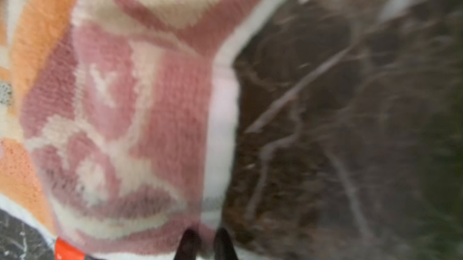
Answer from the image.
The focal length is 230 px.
the cloth at 77,102 approach depth from the jaw tips = 1 cm
sideways and up-down fingertip shift to the cloth at 77,102 = Left: 4 cm; up: 5 cm
